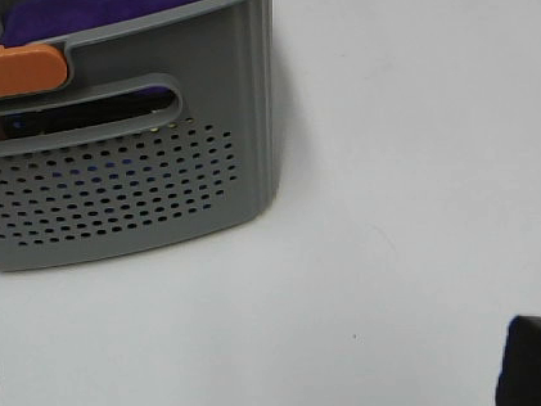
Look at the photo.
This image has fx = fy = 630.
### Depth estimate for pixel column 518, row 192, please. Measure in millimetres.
462 millimetres

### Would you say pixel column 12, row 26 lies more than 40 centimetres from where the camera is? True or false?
true

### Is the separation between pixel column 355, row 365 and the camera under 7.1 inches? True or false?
false

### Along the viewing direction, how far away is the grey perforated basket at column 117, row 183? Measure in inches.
15.0 inches

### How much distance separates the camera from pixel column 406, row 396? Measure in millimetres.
373 millimetres

